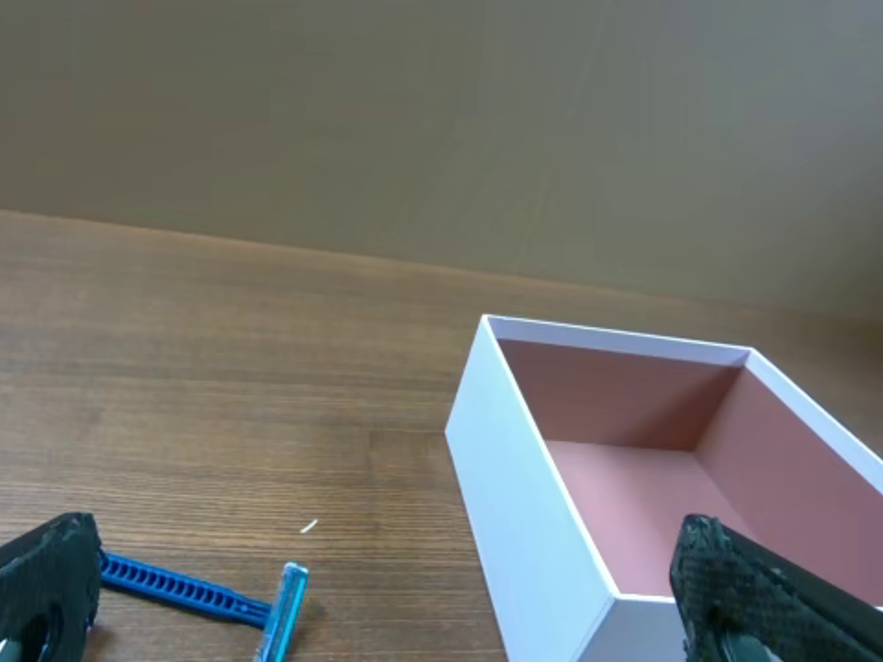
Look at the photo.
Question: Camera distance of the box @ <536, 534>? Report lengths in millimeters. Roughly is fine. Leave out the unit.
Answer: 254

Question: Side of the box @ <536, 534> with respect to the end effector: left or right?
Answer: right

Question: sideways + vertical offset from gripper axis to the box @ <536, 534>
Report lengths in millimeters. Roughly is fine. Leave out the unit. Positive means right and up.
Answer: [64, -117]

